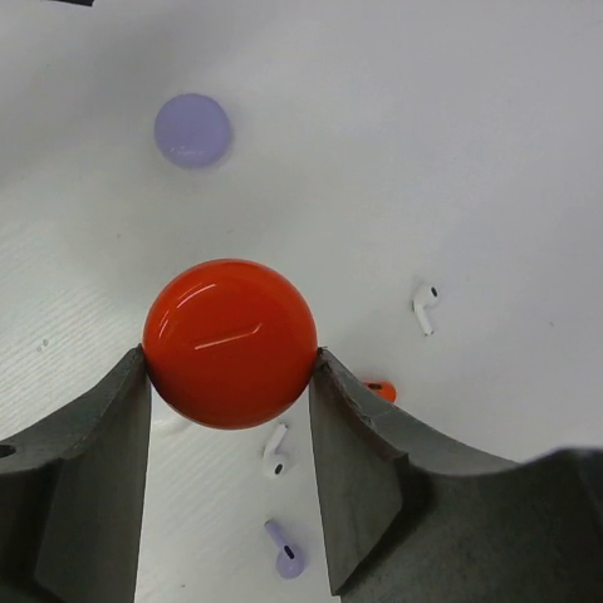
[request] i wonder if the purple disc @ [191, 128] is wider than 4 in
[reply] No.
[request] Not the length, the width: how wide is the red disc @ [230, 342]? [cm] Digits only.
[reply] 4.7
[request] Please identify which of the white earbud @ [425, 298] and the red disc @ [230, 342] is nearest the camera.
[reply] red disc
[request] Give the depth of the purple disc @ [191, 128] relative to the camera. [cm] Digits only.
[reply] 31.3
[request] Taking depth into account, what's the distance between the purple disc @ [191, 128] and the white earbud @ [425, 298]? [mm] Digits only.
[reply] 183
